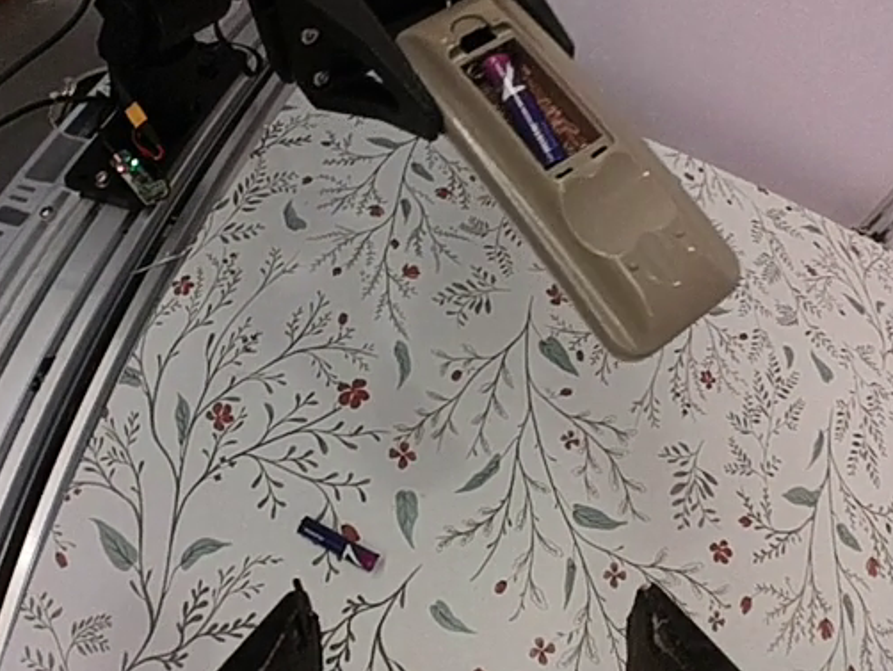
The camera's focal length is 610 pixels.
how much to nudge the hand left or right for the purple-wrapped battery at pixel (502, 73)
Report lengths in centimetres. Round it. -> 1 centimeter to the right to line up with the purple-wrapped battery at pixel (502, 73).
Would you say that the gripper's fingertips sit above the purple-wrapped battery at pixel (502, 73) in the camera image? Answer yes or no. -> No.
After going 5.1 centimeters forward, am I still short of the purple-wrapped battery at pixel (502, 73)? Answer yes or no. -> Yes
